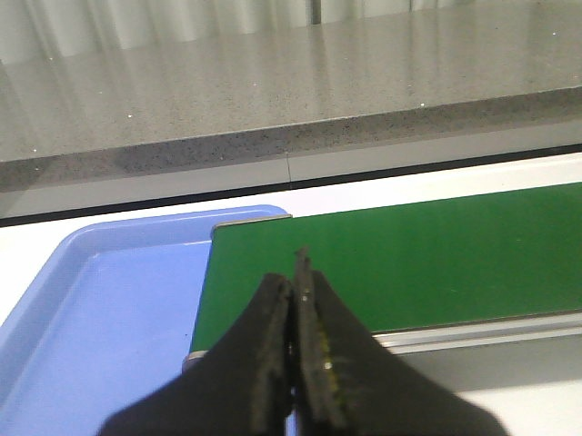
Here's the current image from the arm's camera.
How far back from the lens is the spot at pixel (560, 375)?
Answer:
13.0 inches
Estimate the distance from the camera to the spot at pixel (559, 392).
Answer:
12.6 inches
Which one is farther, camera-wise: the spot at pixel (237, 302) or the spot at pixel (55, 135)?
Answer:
the spot at pixel (55, 135)
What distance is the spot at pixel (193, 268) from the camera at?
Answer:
19.2 inches
